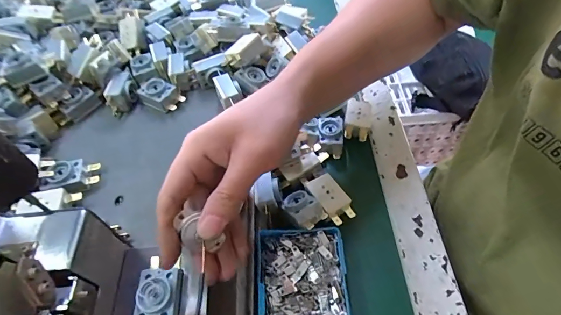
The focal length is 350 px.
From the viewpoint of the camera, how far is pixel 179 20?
1.410 feet

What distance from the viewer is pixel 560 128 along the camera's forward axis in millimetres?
224

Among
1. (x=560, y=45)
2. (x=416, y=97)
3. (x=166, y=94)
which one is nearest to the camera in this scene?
(x=560, y=45)

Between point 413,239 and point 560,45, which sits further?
point 413,239

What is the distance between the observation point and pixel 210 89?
0.399m

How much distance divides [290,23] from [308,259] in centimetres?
28.0

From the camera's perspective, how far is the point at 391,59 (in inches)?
12.79

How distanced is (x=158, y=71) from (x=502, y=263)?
0.380 metres

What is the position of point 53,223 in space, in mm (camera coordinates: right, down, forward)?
(-144, 42, 221)

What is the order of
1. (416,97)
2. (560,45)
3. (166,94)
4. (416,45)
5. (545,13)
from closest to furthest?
(560,45), (545,13), (416,45), (166,94), (416,97)

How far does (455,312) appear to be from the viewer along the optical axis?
27.3cm

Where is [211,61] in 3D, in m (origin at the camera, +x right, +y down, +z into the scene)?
(-0.076, -0.106, 0.386)

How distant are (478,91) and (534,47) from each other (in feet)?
1.170

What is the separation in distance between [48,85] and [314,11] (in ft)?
1.827

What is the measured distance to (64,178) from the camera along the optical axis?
319mm

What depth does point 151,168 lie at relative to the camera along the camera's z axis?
340 mm

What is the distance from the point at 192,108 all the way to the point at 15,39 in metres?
0.225

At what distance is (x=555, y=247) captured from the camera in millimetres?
234

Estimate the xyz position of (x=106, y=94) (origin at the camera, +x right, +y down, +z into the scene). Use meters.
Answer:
(-0.184, -0.067, 0.370)

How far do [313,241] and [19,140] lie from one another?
0.298m

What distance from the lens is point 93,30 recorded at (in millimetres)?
435

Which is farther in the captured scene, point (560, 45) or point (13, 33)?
point (13, 33)

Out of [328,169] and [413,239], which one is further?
[328,169]
